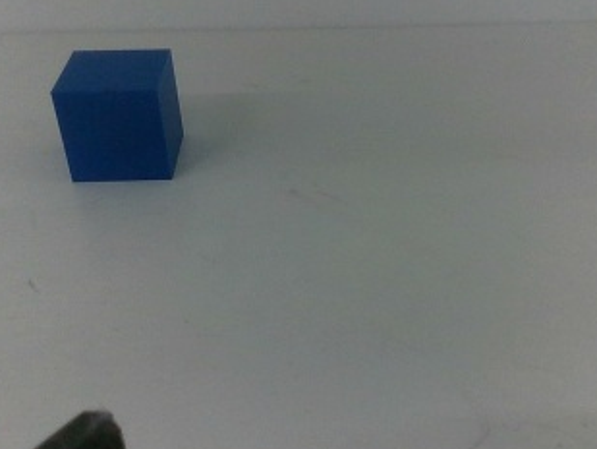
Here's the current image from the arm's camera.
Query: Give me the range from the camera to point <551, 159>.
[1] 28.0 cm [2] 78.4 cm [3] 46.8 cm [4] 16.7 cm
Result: [3] 46.8 cm
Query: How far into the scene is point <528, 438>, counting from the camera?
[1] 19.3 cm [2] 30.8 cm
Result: [2] 30.8 cm
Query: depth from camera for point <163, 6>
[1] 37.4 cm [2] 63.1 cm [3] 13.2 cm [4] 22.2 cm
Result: [2] 63.1 cm
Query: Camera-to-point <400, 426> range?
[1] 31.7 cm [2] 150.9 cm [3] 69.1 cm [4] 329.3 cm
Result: [1] 31.7 cm
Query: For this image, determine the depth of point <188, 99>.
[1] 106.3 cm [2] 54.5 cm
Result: [2] 54.5 cm
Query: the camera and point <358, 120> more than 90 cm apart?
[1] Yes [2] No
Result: [2] No
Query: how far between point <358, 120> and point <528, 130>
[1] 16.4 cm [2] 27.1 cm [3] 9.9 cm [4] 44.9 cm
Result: [3] 9.9 cm
